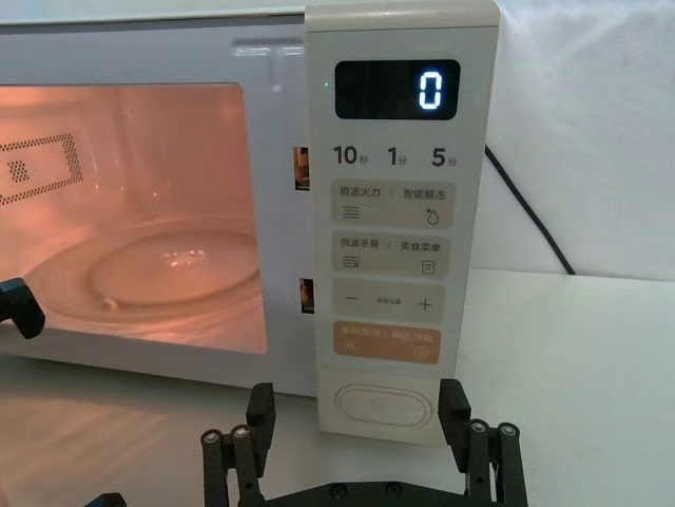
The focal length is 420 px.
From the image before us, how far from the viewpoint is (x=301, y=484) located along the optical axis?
24.8cm

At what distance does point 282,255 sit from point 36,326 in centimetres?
17.9

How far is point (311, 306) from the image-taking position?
253 millimetres

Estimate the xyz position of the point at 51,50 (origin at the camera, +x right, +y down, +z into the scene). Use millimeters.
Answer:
(-148, -107, 213)

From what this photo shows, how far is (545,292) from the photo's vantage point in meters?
0.45

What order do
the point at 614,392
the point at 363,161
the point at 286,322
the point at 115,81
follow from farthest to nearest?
the point at 614,392 > the point at 286,322 > the point at 115,81 > the point at 363,161

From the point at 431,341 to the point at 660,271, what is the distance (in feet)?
1.29

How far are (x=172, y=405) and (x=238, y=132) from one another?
0.32 meters

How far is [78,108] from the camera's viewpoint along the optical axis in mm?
460

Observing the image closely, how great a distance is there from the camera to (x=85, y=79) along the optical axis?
0.22m

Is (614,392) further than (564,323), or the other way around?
(564,323)

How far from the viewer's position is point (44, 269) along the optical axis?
39.3cm

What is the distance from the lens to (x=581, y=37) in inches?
15.37

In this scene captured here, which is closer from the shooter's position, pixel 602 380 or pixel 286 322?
pixel 286 322

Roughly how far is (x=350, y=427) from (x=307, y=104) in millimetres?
190

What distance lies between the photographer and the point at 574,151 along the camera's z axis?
0.43 meters

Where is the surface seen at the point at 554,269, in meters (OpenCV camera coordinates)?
(0.258, 0.016, 0.490)

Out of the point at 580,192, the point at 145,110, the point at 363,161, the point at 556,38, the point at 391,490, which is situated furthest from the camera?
the point at 145,110

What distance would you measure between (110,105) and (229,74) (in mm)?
372

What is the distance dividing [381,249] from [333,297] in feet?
0.12

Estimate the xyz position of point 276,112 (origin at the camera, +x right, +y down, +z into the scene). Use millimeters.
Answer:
(-30, -72, 208)

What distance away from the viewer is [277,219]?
23.4 cm
